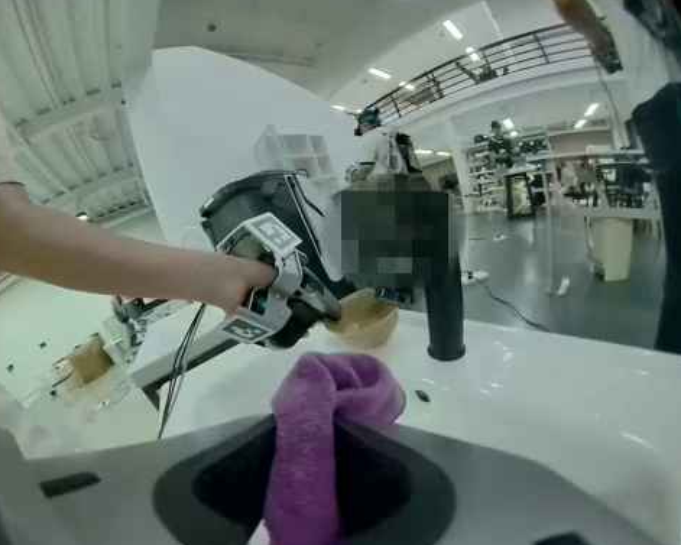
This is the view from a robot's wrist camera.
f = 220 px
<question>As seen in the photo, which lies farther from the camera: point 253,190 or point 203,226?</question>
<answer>point 203,226</answer>
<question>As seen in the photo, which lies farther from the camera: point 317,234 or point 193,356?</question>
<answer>point 317,234</answer>
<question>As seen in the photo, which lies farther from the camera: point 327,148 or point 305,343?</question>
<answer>point 327,148</answer>
